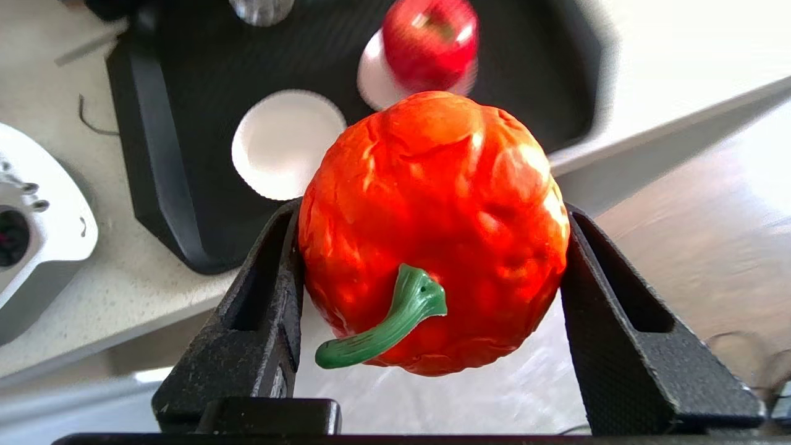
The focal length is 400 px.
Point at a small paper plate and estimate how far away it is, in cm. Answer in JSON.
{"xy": [292, 125], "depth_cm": 37.3}
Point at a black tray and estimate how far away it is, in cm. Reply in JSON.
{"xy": [196, 63], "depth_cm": 40.8}
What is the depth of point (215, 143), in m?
0.387
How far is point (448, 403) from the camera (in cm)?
110.7
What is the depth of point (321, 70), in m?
0.387
